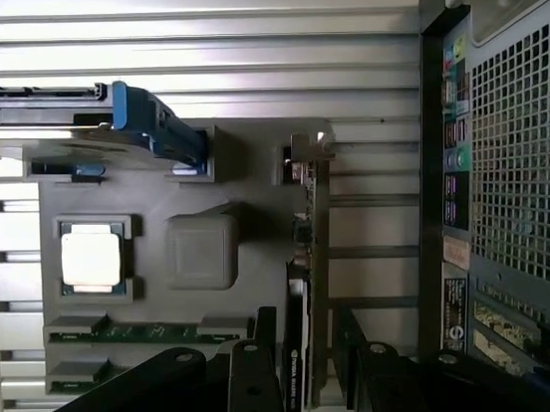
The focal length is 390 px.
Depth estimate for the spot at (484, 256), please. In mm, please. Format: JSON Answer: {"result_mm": 223}
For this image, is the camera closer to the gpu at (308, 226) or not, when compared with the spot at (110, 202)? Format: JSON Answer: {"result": true}
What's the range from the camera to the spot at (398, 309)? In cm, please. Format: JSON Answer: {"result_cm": 30.0}
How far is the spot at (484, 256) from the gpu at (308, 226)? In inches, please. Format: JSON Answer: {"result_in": 4.0}
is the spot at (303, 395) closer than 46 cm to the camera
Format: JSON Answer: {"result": true}
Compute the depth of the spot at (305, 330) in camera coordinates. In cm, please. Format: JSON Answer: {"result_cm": 21.9}
